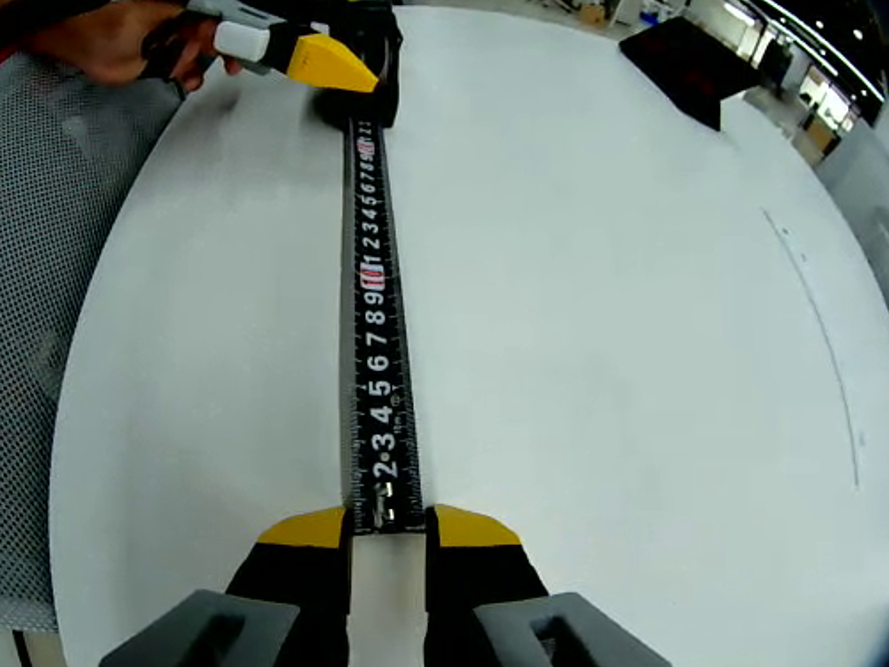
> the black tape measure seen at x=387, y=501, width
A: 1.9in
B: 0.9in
B: 0.9in
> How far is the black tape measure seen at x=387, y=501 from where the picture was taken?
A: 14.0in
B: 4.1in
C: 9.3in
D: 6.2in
B: 4.1in
